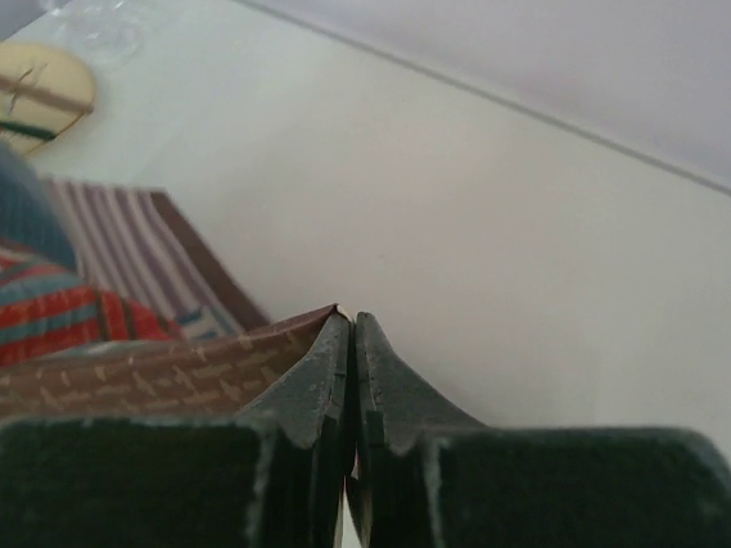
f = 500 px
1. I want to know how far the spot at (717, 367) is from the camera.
544 millimetres
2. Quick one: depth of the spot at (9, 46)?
616 millimetres
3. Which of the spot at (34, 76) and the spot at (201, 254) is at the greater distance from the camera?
the spot at (34, 76)
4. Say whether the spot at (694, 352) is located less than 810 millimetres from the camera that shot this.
yes
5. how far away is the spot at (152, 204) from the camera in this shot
553 millimetres
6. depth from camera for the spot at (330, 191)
595 millimetres
